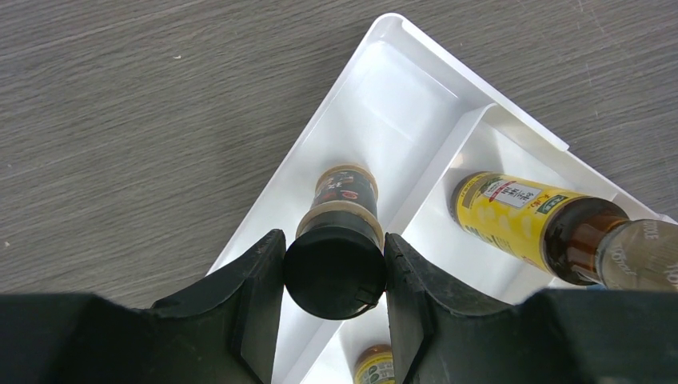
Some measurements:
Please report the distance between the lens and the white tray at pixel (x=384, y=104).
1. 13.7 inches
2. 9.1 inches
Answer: 2
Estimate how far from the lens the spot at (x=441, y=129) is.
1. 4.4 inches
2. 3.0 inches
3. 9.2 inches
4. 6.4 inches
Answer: 3
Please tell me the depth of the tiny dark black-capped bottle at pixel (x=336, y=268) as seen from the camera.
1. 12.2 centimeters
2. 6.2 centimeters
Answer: 1
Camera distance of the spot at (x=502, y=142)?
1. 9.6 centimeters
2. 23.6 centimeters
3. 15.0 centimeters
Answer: 2
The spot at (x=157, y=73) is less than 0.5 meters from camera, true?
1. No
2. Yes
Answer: 2
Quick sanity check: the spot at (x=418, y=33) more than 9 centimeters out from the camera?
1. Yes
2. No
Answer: 1
